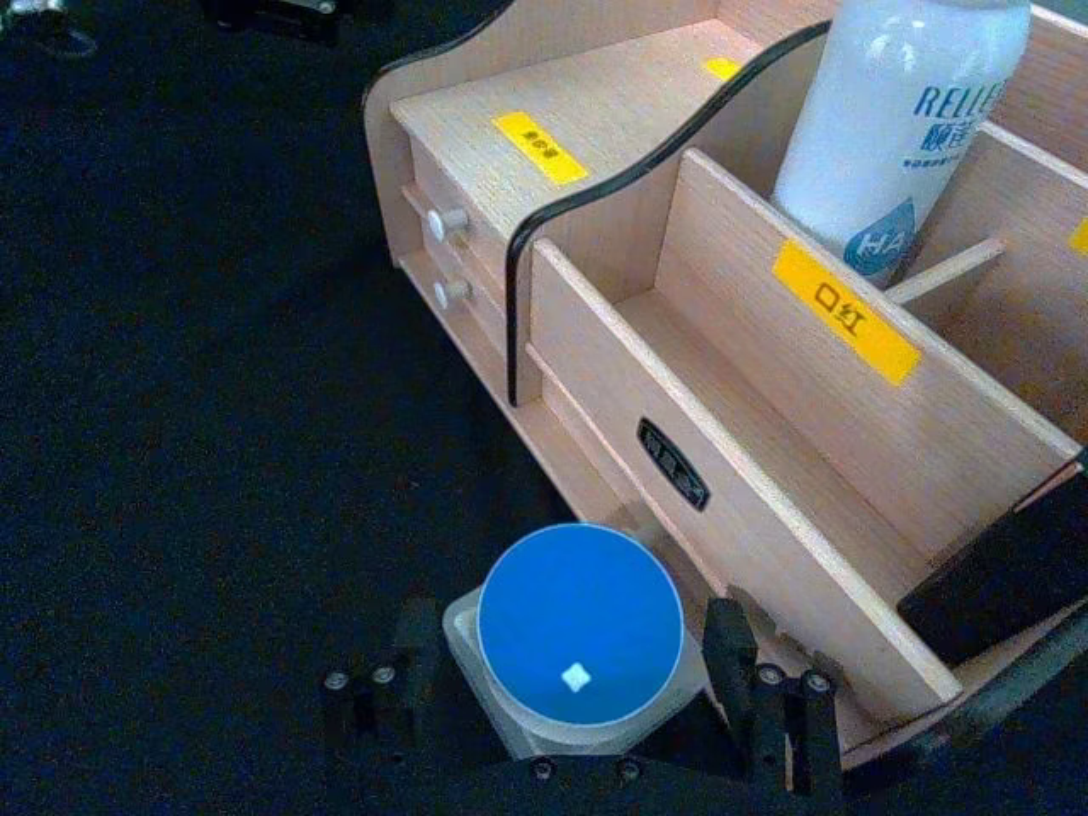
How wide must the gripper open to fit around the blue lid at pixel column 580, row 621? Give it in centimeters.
5.2 cm
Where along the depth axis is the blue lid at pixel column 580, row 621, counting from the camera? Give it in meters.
0.170 m
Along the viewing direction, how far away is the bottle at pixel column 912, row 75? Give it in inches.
6.0 in
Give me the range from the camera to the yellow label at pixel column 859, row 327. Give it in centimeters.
18.0 cm
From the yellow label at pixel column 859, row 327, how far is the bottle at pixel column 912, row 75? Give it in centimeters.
6.1 cm
